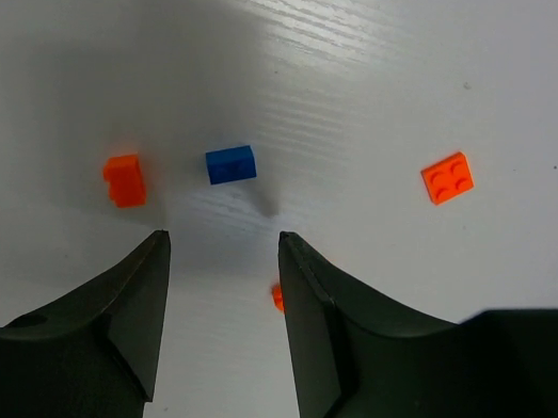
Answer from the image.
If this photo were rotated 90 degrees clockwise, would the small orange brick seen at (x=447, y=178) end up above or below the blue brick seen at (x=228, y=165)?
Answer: below
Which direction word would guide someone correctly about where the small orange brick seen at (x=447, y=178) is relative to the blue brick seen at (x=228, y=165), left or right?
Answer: right
